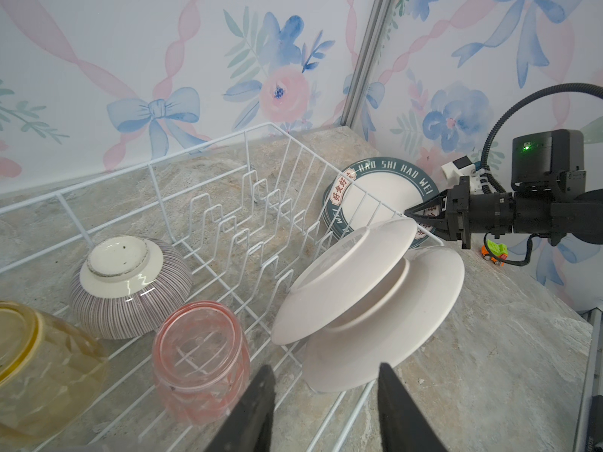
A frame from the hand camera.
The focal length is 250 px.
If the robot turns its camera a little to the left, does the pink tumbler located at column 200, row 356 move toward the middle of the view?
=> yes
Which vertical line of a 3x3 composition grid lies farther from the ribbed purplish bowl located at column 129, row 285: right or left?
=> right
